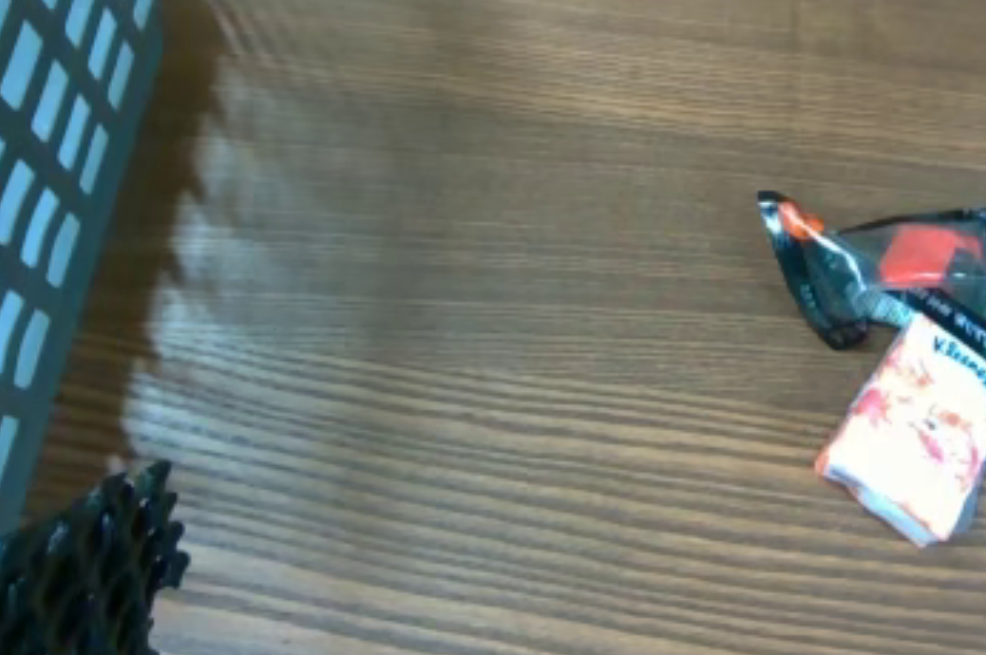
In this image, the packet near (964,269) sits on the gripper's right.
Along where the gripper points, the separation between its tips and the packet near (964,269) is 10.3 inches.
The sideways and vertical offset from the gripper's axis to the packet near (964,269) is 5.6 inches to the right and 4.7 inches down.
